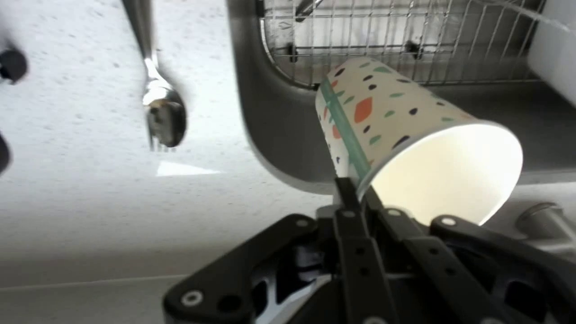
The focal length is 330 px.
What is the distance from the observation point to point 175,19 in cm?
22.9

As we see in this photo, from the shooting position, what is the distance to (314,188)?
1.169 ft

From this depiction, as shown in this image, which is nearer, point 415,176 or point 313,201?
point 415,176

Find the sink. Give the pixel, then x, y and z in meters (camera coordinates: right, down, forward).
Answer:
[275,144], at (-0.018, -0.022, 0.375)

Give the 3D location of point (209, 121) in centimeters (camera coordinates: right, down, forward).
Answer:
(-7.0, -3.6, 28.4)

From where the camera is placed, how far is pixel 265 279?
0.329 feet

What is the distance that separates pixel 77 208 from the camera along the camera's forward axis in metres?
0.333

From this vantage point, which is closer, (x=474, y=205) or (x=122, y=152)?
(x=474, y=205)

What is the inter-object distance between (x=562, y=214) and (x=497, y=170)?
315 millimetres

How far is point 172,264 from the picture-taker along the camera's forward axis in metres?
0.404

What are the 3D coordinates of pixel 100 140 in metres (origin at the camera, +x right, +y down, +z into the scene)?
(-0.165, -0.020, 0.286)

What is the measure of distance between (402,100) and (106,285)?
418 millimetres

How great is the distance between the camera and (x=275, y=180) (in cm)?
33.5

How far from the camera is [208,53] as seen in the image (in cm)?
24.6

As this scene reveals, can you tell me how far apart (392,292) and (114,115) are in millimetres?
263

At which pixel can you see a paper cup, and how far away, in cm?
[391,101], 16.0 cm

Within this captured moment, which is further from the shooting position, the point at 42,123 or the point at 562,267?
the point at 42,123

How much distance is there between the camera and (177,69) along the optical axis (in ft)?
0.826

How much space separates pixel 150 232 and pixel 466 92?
514 millimetres
